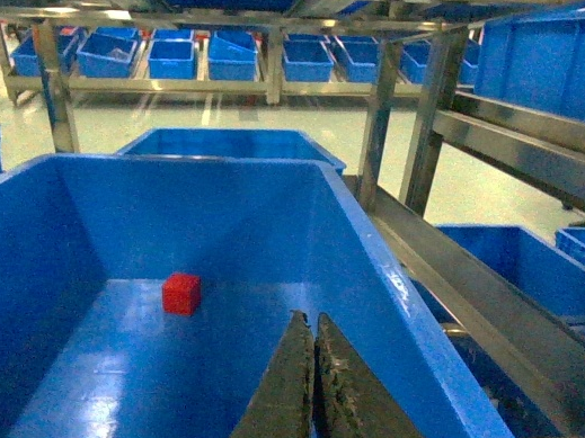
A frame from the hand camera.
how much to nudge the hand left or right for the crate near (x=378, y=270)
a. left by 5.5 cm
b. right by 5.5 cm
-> b
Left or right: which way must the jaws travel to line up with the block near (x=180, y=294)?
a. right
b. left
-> b
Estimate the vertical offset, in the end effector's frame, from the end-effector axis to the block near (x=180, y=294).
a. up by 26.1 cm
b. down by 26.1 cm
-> b
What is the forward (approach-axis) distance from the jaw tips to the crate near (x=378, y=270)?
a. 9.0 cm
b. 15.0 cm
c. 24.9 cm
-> b
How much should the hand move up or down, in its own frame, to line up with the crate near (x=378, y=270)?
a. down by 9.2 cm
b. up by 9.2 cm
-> a
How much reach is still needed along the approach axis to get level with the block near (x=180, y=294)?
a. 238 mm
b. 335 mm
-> b
